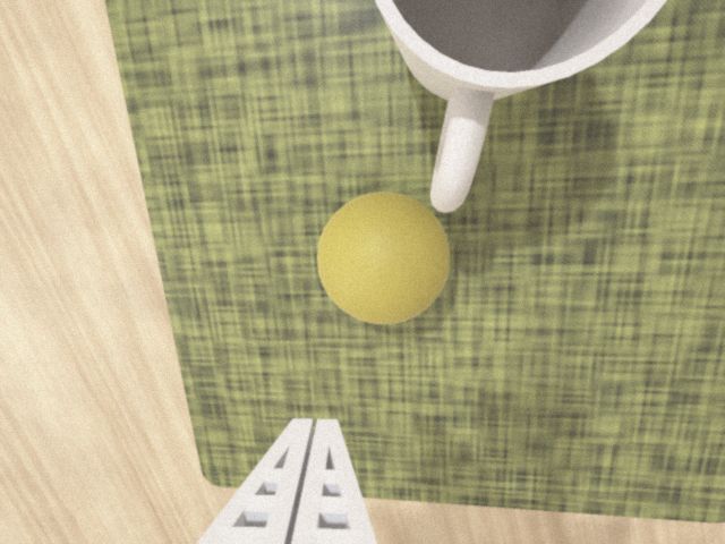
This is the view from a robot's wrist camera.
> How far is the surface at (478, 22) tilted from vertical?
90°
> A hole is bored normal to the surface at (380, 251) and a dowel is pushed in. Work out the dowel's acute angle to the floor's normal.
23°
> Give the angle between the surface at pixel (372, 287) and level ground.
8°
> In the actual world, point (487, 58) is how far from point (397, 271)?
4 in
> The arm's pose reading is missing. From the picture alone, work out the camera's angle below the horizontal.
70°
